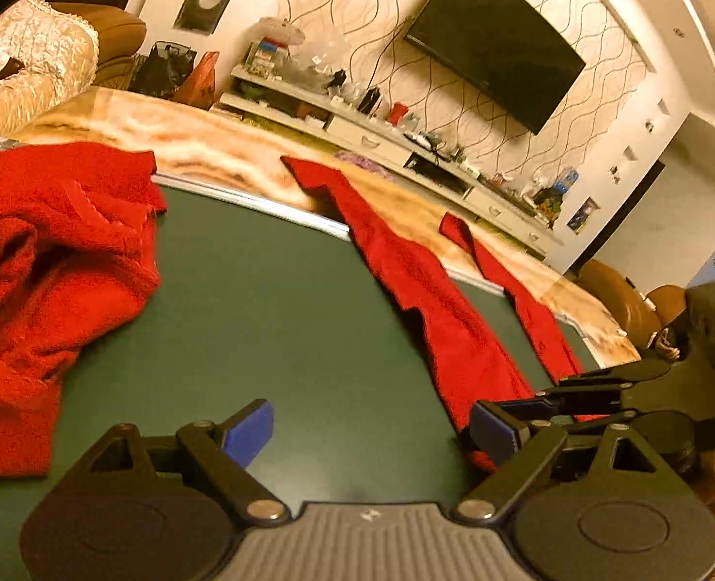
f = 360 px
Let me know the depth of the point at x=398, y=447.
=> The depth is 7 inches.
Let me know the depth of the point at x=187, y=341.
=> The depth is 7 inches.
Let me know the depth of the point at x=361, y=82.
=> The depth is 72 inches.
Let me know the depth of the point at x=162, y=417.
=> The depth is 5 inches.
